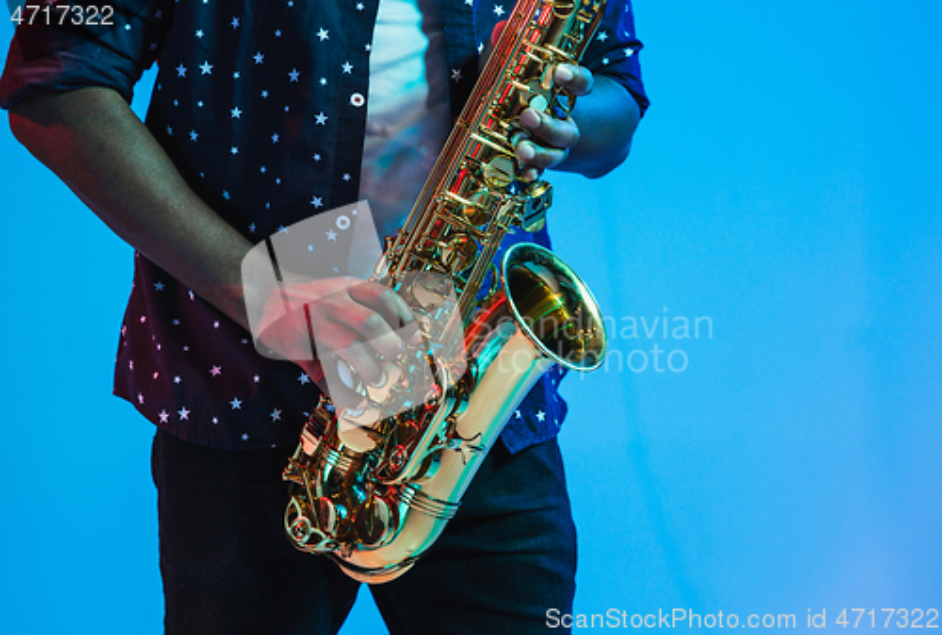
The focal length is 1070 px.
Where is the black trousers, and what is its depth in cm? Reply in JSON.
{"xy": [315, 594], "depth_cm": 102.4}
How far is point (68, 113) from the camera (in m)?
0.912
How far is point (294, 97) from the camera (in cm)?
98.0
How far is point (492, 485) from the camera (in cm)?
102.8
